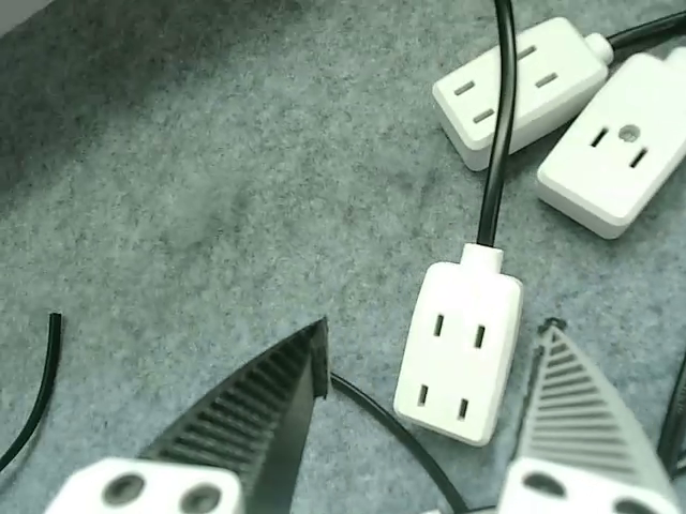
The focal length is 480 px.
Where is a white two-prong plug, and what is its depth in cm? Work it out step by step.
Location: (467, 310)
Endpoints: (440, 431), (483, 247)
Size in the image = √((483 − 440)² + (431 − 247)²) = 189 px
True size ≈ 5.5 cm
Depth = focal length × true size ÷ size in the image = 480 × 5.5 ÷ 189 = 14.0 cm
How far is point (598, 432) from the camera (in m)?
0.083
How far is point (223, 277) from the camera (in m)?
0.199
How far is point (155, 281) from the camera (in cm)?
21.1
